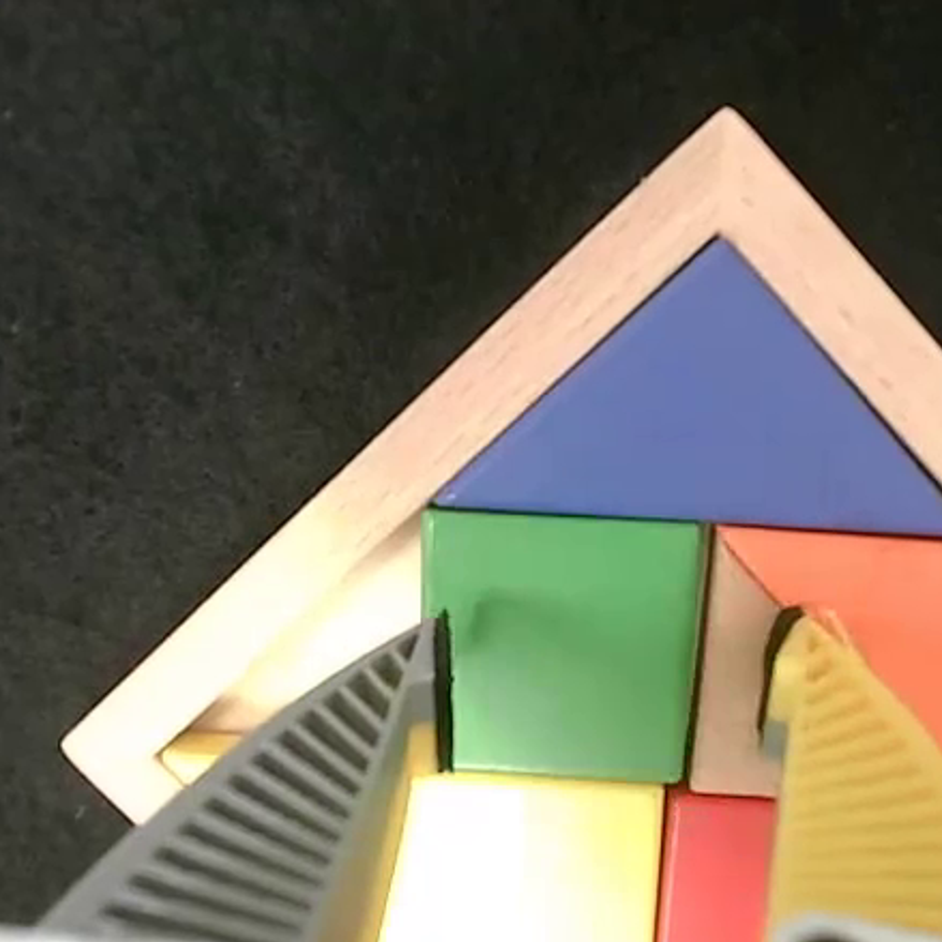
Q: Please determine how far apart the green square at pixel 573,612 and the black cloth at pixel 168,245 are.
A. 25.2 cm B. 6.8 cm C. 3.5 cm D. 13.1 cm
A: B
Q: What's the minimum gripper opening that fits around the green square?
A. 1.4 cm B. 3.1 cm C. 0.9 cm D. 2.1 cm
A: B
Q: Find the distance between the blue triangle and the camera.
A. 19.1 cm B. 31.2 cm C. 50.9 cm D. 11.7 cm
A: D
